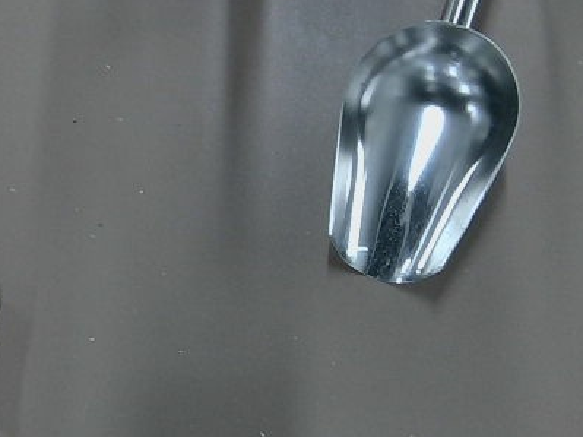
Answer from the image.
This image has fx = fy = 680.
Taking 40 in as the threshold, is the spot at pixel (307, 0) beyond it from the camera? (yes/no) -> No.
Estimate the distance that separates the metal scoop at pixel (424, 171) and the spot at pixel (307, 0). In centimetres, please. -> Looks like 14.8 cm.
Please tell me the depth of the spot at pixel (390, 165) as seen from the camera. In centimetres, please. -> Depth: 39.5 cm.
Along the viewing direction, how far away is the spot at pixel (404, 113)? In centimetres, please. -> Roughly 39.9 cm.
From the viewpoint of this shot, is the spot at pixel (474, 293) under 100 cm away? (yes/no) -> Yes.
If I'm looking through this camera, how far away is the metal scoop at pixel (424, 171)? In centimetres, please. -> Roughly 39.4 cm from the viewpoint.
